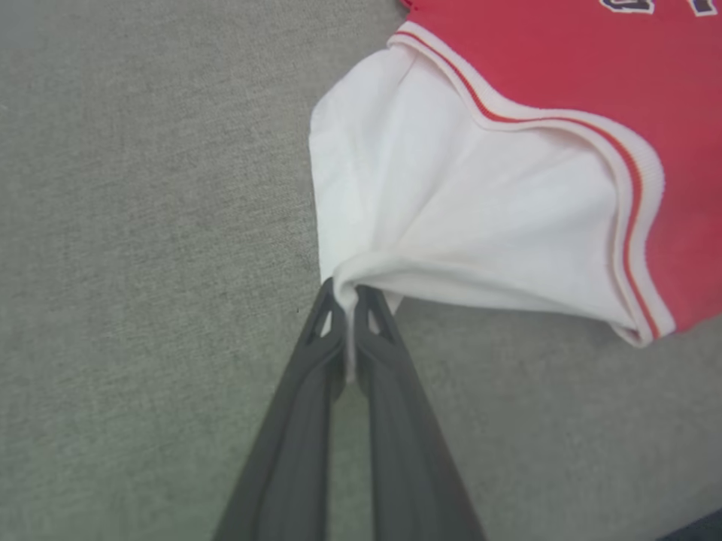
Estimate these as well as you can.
[request] depth of point (29, 414)
Use inches.
[reply] ~5.0 inches
[request] What's the distance from my viewpoint to point (496, 499) (inches)?
[reply] ~4.5 inches
[request] What is the distance between the camera and point (505, 315) (inches)?
[reply] ~5.1 inches
[request] what is distance of point (574, 394) to the camera
Use inches.
[reply] ~4.8 inches
[request] Is point (621, 494) nearer than 9 inches to the camera or not?
[reply] Yes
[request] So how far away from us is point (477, 53) in this picture (inches)?
[reply] ~6.1 inches
[request] From where this photo was taken, how far away is point (435, 158) (inches)?
[reply] ~5.3 inches
